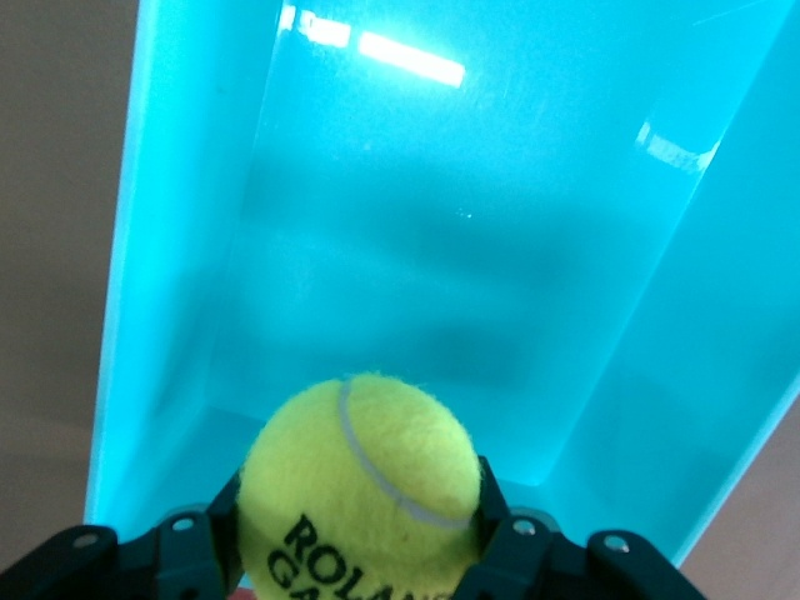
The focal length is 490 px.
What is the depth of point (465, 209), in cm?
25.2
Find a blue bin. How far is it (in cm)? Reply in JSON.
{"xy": [518, 206], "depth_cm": 25.2}
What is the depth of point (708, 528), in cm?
33.6
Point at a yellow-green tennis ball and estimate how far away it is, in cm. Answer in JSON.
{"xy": [359, 494], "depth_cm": 10.6}
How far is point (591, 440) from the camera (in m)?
0.28
